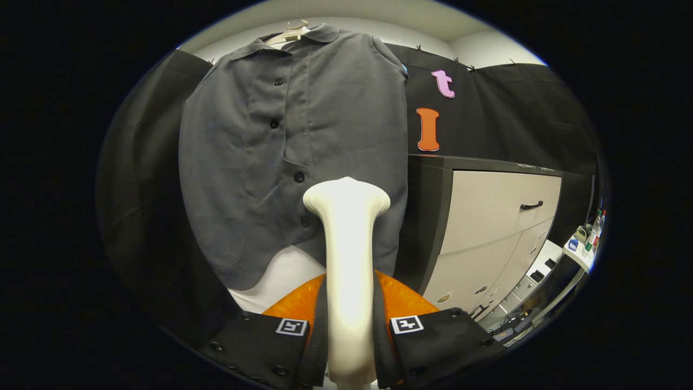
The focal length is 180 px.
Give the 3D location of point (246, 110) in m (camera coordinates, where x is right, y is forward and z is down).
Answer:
(-0.184, 0.228, -0.182)

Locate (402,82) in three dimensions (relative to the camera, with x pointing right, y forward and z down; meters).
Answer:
(0.090, 0.234, -0.241)

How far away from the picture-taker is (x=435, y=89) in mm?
876

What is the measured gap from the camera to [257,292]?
0.305m

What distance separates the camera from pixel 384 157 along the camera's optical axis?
27.0cm

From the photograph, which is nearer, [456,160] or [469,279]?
[456,160]

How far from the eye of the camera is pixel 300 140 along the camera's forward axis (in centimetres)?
25.4

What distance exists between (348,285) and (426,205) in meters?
0.211

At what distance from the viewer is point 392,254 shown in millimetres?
304

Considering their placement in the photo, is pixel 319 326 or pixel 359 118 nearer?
pixel 319 326

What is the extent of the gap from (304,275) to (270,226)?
12.2cm

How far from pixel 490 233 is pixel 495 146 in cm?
121.3

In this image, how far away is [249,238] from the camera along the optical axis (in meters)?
0.271

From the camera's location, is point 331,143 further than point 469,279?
No

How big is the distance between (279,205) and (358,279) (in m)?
0.199

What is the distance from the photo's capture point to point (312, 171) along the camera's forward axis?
0.867ft

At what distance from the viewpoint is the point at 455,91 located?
0.888 meters
